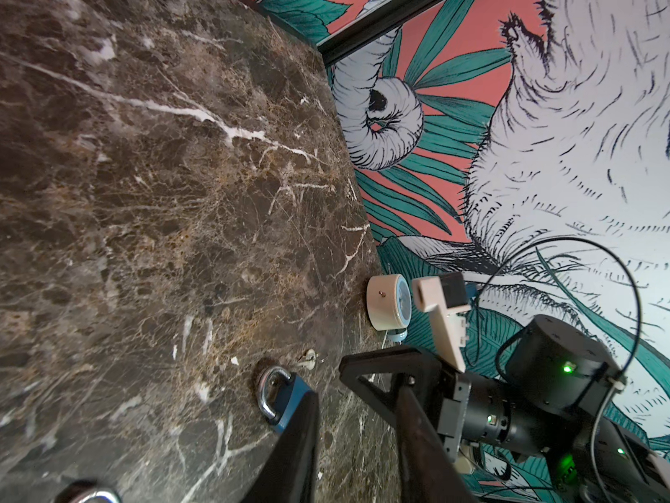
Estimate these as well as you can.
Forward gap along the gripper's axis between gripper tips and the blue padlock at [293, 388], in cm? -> Looks like 11.3 cm.
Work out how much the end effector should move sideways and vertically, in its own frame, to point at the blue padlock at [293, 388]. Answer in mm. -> It's 52 mm to the left and 138 mm down in the gripper's frame.
